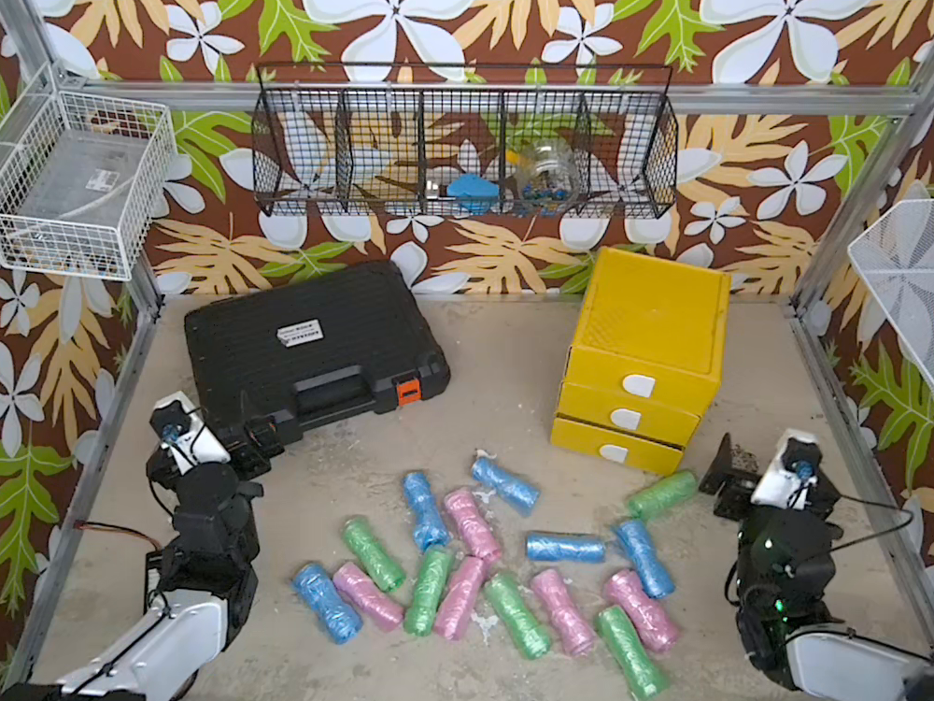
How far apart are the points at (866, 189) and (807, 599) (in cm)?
71.0
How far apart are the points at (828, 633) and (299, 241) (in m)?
0.940
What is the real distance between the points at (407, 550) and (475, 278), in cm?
52.6
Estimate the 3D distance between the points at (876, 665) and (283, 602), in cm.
65.4
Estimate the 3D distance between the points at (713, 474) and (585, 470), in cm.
23.5
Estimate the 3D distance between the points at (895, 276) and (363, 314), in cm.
81.7
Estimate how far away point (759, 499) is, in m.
0.769
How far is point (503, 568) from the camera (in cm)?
92.1
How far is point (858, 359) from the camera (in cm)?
112.5
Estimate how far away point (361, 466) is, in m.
1.023
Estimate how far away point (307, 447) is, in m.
1.038
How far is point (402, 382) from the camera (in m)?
1.037
